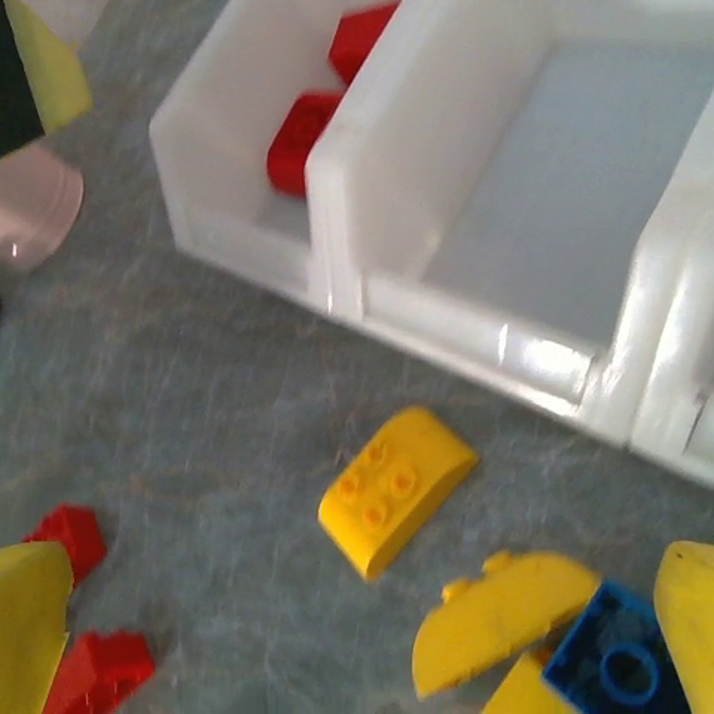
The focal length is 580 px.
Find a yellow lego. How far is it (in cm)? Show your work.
Position in the image: (414, 460)
Opposite edges: (340, 546), (445, 427)
Size in pixels = sqrt((445 - 340)**2 + (546 - 427)**2) = 159 px
Real size ~ 6.1 cm
Distance from the camera = focal length * real size / size in pixels = 580 * 6.1 / 159 = 22.3 cm
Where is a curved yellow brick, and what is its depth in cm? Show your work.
Position in the image: (533, 594)
Opposite edges: (414, 659), (575, 562)
Size in pixels = sqrt((575 - 414)**2 + (659 - 562)**2) = 188 px
Real size ~ 5.8 cm
Distance from the camera = focal length * real size / size in pixels = 580 * 5.8 / 188 = 17.9 cm
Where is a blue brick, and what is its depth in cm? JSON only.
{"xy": [613, 668], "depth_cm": 14.9}
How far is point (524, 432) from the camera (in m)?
0.220
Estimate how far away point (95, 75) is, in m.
0.509
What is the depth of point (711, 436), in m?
0.155
